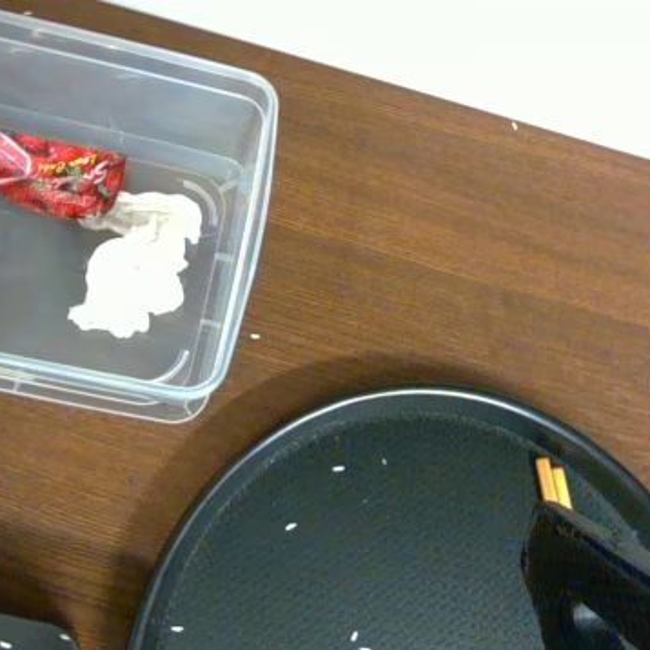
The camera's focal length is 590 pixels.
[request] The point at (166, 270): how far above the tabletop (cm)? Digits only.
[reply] 3.1
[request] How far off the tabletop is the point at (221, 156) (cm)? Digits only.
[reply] 1.8
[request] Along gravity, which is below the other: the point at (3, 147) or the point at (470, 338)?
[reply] point at (470, 338)
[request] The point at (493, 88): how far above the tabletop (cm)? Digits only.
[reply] 2.4
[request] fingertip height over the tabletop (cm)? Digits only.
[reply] 27.5
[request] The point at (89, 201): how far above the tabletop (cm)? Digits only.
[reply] 3.0
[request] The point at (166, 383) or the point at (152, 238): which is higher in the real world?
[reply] point at (152, 238)
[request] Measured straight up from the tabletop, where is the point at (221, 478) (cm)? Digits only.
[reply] 1.6
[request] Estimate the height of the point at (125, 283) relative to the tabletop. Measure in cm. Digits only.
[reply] 3.1
